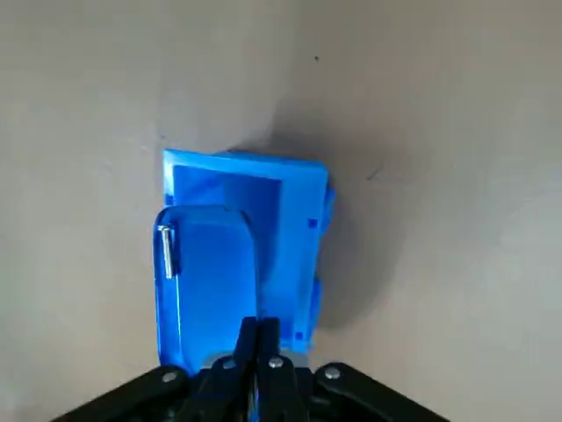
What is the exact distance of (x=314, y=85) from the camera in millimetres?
265

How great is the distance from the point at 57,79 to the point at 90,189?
0.109m

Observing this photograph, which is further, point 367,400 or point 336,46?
point 336,46

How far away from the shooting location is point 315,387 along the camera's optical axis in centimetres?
10.4

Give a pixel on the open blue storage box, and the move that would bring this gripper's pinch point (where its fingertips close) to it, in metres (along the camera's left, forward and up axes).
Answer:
[294,207], offset (-0.017, 0.064, 0.058)

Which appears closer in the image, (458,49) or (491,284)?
(458,49)

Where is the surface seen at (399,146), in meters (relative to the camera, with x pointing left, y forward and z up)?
(-0.090, 0.262, 0.051)

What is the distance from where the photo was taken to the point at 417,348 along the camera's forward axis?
0.311m

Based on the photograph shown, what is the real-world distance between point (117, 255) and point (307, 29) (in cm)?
29.7

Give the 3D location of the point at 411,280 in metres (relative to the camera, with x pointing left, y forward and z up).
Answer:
(-0.112, 0.293, -0.059)

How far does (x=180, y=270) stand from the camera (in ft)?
0.549

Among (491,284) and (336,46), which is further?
(491,284)

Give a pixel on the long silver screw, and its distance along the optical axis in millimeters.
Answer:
(164, 251), 165 millimeters

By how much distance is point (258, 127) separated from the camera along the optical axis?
0.941ft

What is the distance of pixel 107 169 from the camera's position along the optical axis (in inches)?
13.44

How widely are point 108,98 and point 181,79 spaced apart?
0.080 meters

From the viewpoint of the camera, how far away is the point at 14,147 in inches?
14.37

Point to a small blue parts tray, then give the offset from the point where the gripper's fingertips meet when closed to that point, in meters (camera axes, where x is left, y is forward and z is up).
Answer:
(206,281), offset (0.028, 0.011, 0.021)

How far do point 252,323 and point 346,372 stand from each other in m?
0.052

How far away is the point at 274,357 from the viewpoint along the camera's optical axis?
0.112m
